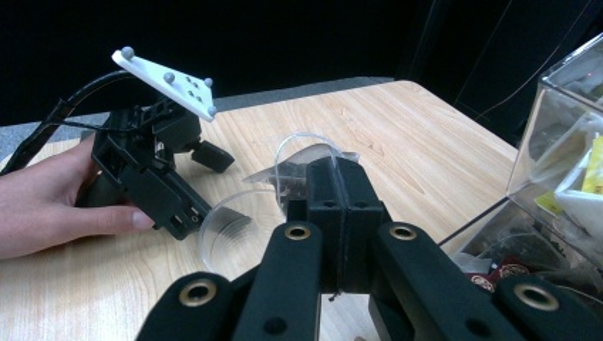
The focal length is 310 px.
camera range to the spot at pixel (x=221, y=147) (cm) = 37.8
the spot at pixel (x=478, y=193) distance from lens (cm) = 35.6
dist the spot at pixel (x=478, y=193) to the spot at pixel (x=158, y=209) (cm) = 33.6
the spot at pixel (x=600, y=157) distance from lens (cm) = 11.7
